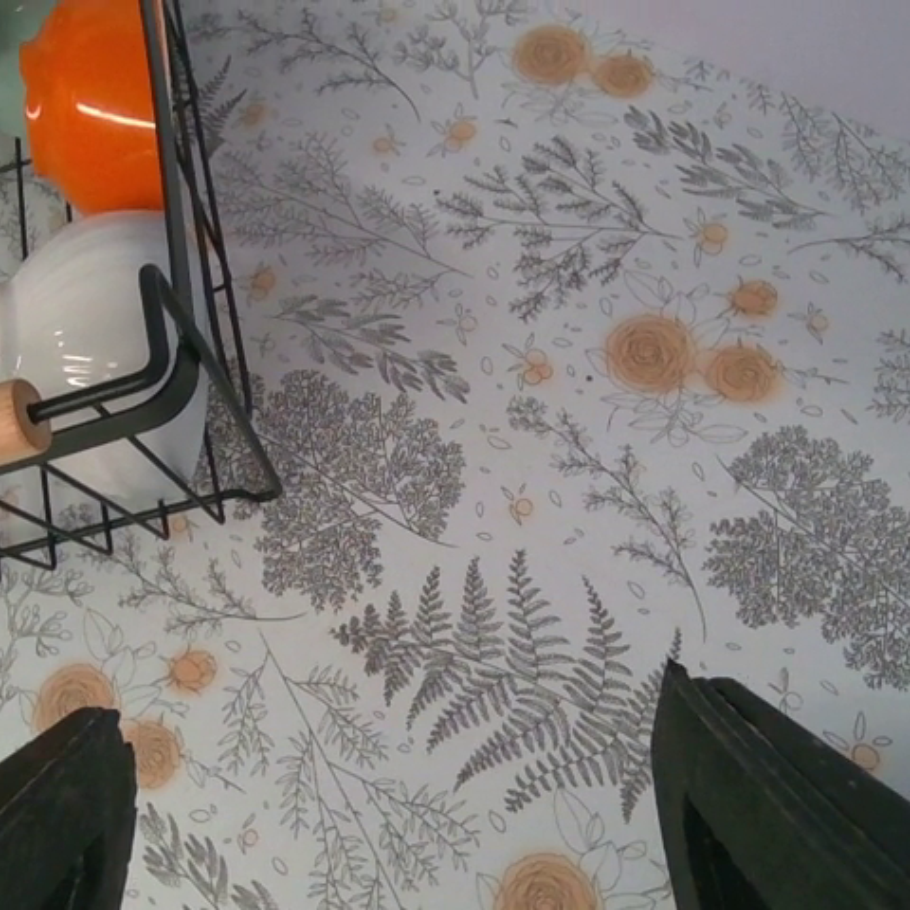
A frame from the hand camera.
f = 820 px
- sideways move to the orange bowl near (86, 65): left 12.5 cm
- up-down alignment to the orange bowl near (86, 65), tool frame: up 7.6 cm
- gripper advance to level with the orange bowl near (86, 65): 28.9 cm
